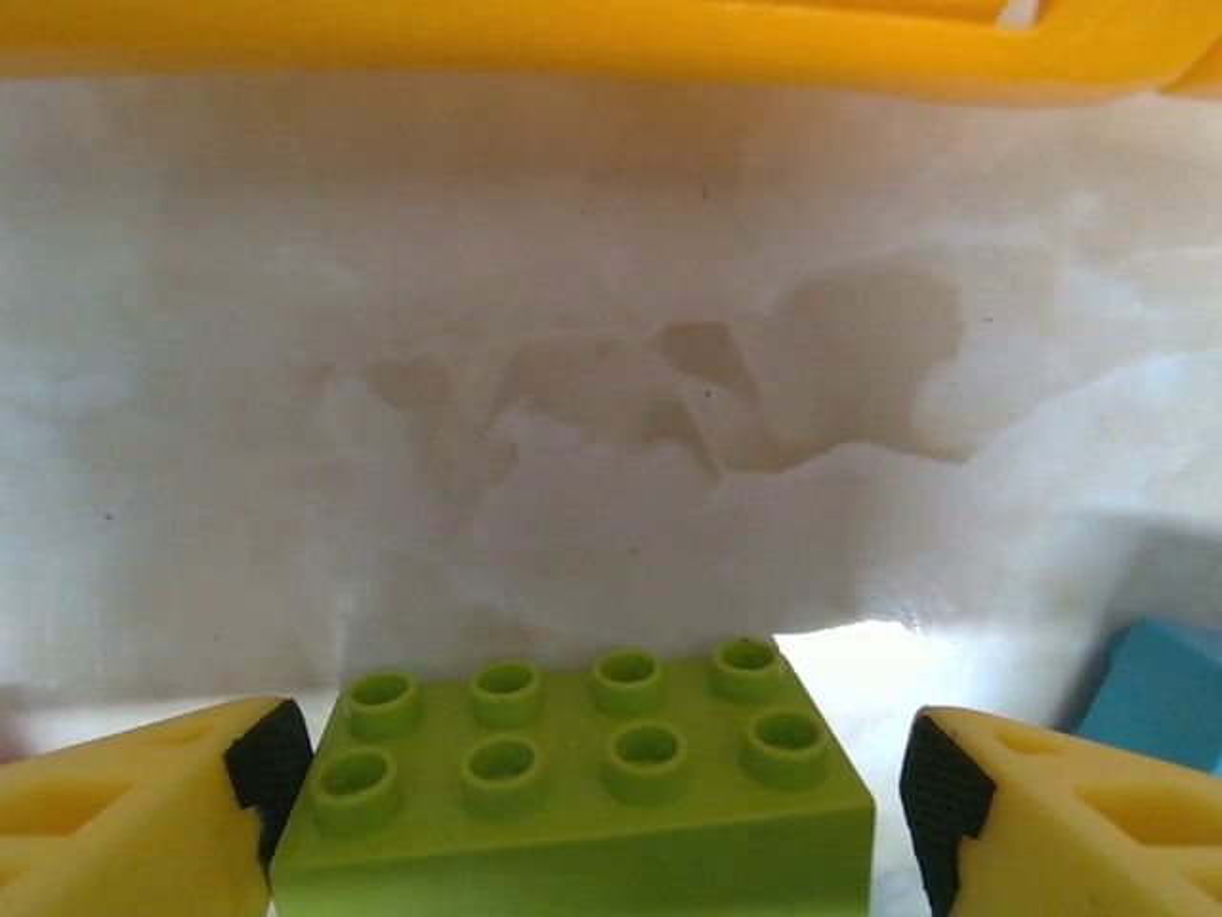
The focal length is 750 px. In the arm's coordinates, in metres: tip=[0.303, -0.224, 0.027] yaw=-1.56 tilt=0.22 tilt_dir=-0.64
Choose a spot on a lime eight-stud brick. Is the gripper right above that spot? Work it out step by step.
Lime eight-stud brick: at (575, 791)
Spot straight below the gripper: (604, 739)
Offset right in the image ≈ -0.005 m
Offset up in the image ≈ -0.001 m
Image right, in the arm's axes = (cos(yaw), sin(yaw)) = (cos(-1.56), sin(-1.56)) = (0.011, -1.000)
Image up, in the arm's axes = (-sin(yaw), cos(yaw)) = (1.000, 0.011)
Move = offset right * image right + offset up * image up = -0.005 * (0.011, -1.000) + (-0.001) * (1.000, 0.011) = (-0.001, 0.005) m
New position = tip + move = (0.303, -0.224) + (-0.001, 0.005) = (0.302, -0.219) m
Distance to move = sqrt((-0.001)^2 + 0.005^2) = 0.005 m
Lined up (within 0.02 m)? 0.005 < 0.02, so yes
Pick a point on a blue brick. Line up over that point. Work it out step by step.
Blue brick: at (1165, 677)
Spot straight below the gripper: (604, 739)
Offset right in the image ≈ 0.078 m
Offset up in the image ≈ 0.002 m
Image right, in the arm's axes = (cos(yaw), sin(yaw)) = (cos(-1.56), sin(-1.56)) = (0.011, -1.000)
Image up, in the arm's axes = (-sin(yaw), cos(yaw)) = (1.000, 0.011)
Move = offset right * image right + offset up * image up = 0.078 * (0.011, -1.000) + 0.002 * (1.000, 0.011) = (0.003, -0.078) m
New position = tip + move = (0.303, -0.224) + (0.003, -0.078) = (0.306, -0.302) m
Distance to move = sqrt(0.003^2 + (-0.078)^2) = 0.078 m
Already lined up (within 0.02 m)? 0.078 >= 0.02, so no
